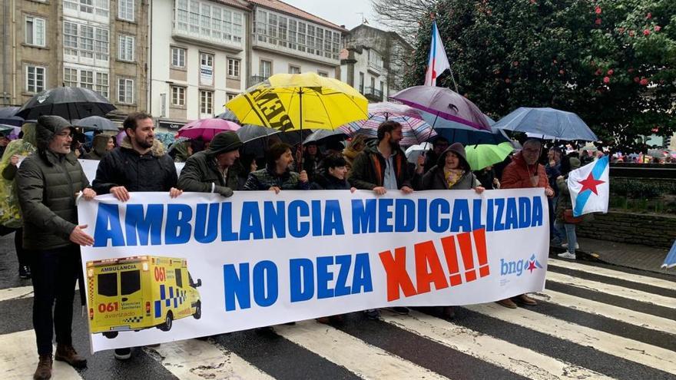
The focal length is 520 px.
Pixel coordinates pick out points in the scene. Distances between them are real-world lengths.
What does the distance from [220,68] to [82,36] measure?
34.6 feet

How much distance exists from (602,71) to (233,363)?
10.5 metres

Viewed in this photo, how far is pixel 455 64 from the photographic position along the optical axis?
14008 mm

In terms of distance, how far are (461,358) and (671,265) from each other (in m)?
2.22

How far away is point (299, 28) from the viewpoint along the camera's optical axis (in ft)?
154

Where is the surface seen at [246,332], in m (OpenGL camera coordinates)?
(-0.86, -1.34, -4.89)

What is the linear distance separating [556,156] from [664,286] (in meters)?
3.77

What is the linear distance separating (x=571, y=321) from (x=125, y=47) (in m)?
37.5

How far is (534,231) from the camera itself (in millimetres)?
6086

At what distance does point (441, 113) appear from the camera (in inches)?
207

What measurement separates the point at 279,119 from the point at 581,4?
9.41m

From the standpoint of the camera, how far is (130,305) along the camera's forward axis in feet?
12.8

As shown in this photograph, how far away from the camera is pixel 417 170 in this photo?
7.23 m

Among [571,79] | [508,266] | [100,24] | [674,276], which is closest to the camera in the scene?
[508,266]

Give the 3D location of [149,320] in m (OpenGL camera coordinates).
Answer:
(-1.44, -1.00, -3.98)

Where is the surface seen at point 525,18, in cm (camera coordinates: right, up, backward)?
(449, 413, -1246)

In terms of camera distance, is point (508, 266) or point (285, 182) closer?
point (285, 182)

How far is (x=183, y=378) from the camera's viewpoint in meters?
3.84

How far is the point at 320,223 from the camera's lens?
4.95 m

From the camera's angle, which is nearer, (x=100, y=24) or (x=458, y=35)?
(x=458, y=35)

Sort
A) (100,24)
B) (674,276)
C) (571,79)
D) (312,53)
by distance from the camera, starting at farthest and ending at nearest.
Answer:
(312,53)
(100,24)
(571,79)
(674,276)

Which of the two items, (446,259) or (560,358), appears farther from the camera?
(446,259)

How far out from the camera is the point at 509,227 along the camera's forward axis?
5.88 m
